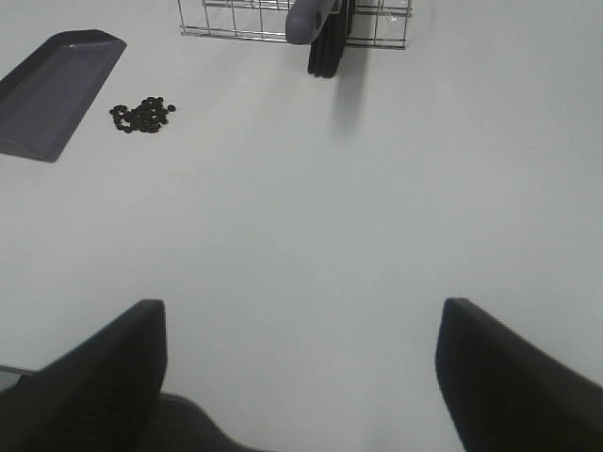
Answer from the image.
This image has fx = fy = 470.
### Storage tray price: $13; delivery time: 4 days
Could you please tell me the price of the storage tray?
The storage tray costs $13.

### Verify: point (138, 258) has smaller depth from the camera than point (180, 137). Reply YES or NO.
YES.

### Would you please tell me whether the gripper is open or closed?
It is open.

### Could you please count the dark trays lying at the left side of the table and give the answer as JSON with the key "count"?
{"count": 1}

### how far between the spot at pixel (319, 24) and point (138, 258)
In inches, please. No need to be exact.
10

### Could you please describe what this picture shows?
The picture shows a pale tabletop seen from a gripper's camera, with a dark tray and a small cluster of black pieces at the left, a wire rack and a dark object at the top, and two dark gripper fingers at the bottom.

### Length of the straight line joining point (567, 148) and point (465, 190) (inches)? No need to be exact.
5

### Which of point (390, 425) and point (350, 261) is at the greater distance from the camera?
point (350, 261)

